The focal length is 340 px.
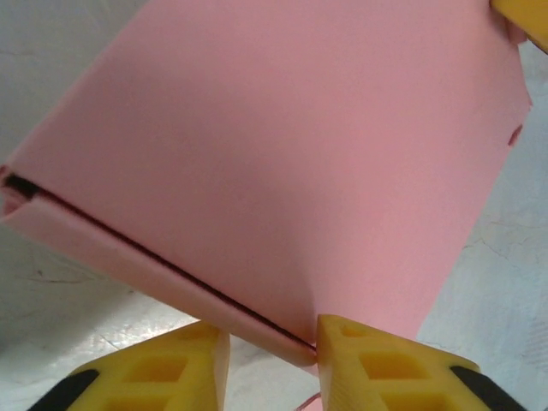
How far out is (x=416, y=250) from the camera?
11.8 cm

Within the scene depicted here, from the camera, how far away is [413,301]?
0.121 metres

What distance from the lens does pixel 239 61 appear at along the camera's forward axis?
2.82 inches

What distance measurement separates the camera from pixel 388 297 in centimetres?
11.1

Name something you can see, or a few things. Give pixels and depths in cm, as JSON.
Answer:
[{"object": "box", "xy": [282, 153], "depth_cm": 8.0}]

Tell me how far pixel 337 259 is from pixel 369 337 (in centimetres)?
2.5

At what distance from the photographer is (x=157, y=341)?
0.244 ft

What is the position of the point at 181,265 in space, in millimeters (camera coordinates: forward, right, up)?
(67, -17, -12)

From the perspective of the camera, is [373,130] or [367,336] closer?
[367,336]

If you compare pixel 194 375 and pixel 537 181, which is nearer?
pixel 194 375

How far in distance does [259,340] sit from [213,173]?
41mm

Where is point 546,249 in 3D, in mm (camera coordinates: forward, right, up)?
(346, 289, -45)

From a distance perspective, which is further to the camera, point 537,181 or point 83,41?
point 537,181

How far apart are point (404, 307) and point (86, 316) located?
0.103 m

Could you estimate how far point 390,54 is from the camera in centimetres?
9.8

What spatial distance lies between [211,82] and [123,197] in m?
0.029

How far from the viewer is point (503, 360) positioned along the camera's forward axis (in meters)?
0.326

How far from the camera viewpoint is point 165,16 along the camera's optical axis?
61mm
